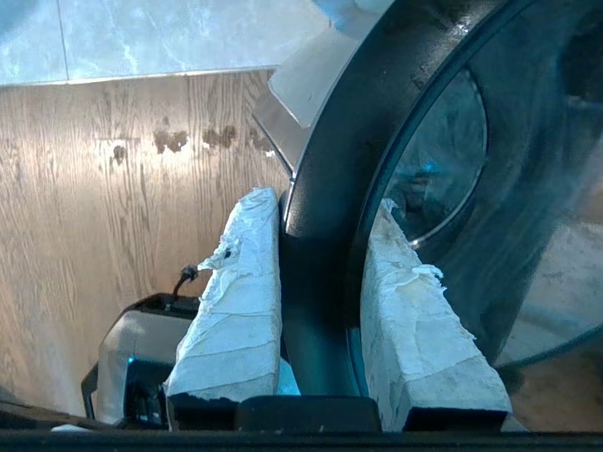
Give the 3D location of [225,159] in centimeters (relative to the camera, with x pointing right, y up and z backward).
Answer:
(-16.1, 13.9, -84.4)

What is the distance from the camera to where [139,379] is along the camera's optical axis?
2.408 ft

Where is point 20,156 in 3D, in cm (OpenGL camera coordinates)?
(-73.1, 18.2, -101.2)

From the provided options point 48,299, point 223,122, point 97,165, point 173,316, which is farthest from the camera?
point 48,299

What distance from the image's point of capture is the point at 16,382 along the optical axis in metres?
1.253

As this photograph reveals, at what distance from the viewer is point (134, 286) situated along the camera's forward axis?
100.5cm

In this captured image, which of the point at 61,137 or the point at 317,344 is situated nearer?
the point at 317,344

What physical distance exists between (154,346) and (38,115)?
2.237 ft

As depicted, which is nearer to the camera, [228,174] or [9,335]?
[228,174]

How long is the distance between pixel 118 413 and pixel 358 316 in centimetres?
80.3

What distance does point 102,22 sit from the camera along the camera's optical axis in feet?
2.806

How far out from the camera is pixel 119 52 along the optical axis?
33.84 inches

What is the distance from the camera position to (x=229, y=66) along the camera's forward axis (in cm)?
79.4

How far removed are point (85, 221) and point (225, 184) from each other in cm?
42.1

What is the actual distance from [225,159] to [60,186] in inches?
18.92

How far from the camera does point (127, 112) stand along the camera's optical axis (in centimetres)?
88.5

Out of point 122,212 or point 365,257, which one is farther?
point 122,212

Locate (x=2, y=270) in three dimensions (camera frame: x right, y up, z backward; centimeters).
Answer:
(-87.9, -13.1, -114.0)

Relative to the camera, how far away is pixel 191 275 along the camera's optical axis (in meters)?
0.779

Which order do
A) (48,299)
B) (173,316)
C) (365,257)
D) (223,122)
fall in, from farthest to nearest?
(48,299), (223,122), (173,316), (365,257)

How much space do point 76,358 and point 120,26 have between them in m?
0.904

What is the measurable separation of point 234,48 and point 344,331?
77.3 centimetres

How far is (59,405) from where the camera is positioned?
1.194 meters
